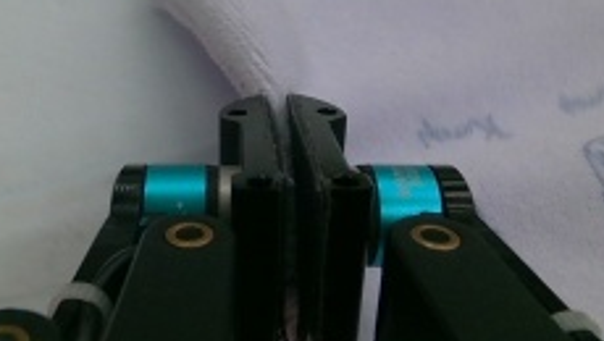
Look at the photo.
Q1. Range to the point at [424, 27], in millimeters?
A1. around 178 millimeters

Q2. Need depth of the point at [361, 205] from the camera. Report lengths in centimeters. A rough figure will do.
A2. around 8 centimeters

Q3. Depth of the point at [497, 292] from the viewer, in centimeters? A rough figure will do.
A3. around 7 centimeters

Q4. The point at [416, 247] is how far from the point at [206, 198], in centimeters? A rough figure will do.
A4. around 3 centimeters

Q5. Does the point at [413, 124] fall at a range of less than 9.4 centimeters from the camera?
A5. no

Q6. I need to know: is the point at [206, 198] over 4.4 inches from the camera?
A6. no

